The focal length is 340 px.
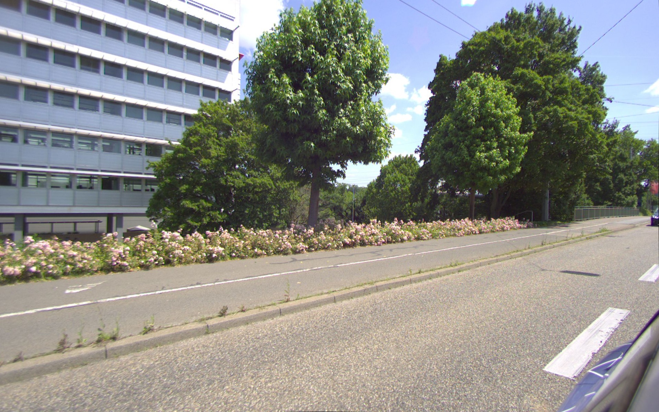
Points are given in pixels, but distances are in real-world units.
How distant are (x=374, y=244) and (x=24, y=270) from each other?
840cm

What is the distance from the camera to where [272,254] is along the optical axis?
27.9 ft

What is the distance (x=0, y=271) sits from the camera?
5.38 meters

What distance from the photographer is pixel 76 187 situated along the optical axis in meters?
30.2

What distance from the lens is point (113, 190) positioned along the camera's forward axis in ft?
105

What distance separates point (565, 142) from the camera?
20.2m

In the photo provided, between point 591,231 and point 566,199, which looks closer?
point 591,231

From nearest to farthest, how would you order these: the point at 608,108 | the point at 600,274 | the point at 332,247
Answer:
the point at 600,274
the point at 332,247
the point at 608,108

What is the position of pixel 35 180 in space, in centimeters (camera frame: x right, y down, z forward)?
(-2410, -175, 2841)

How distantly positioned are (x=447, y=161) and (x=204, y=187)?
46.6ft

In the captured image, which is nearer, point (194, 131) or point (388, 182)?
point (194, 131)

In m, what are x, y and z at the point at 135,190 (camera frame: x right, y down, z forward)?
(-18.40, -1.10, 33.04)

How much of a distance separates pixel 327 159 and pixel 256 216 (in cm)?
1556

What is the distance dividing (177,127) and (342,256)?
107 ft

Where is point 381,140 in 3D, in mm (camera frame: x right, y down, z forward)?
(1714, -1818, 10406)

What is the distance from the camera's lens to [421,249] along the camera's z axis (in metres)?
10.00

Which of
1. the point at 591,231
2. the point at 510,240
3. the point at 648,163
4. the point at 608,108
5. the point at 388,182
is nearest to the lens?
the point at 510,240

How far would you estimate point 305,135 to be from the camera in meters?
9.61

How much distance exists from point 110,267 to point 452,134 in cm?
1647

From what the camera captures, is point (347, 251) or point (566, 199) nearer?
point (347, 251)

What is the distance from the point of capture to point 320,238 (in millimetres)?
9550

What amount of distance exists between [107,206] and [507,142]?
32.9 m

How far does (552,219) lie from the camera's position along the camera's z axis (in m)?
26.2
